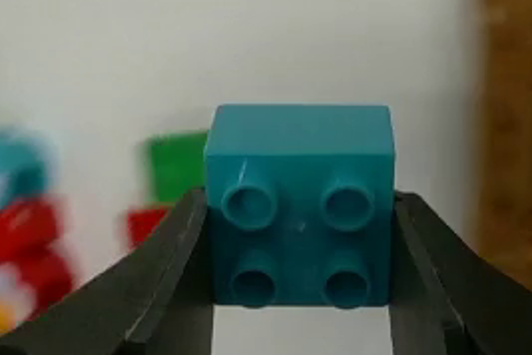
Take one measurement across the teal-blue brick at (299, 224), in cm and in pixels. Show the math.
True size ≈ 3.5 cm
Endpoints: (299, 106), (299, 306)
Apparent size = 306 - 106 = 200 px
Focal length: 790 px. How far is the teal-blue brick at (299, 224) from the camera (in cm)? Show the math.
Depth = focal length · true size / apparent size = 790 · 3.5 / 200 = 13.8 cm
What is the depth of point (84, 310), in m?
0.088
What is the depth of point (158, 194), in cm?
36.0
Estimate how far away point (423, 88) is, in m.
0.329
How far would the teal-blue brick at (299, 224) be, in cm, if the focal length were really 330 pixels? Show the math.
Depth = focal length · true size / apparent size = 330 · 3.5 / 200 = 5.8 cm
